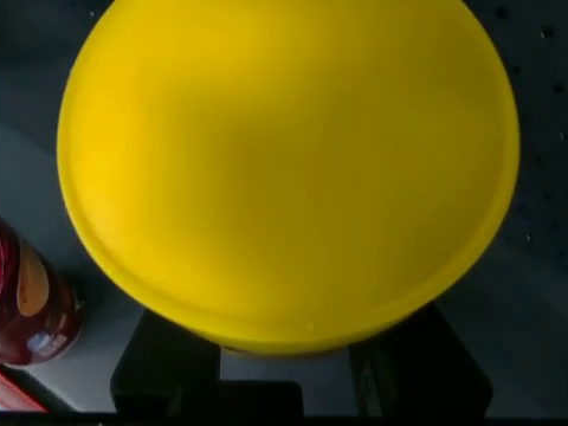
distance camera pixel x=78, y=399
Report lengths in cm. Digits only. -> 23.2
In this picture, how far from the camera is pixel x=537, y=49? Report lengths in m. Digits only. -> 0.229
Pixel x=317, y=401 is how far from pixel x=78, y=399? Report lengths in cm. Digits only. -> 15.3
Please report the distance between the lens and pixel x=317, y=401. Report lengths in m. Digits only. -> 0.257
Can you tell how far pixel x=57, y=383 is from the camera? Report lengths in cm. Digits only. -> 23.5
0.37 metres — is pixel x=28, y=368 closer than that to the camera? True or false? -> True
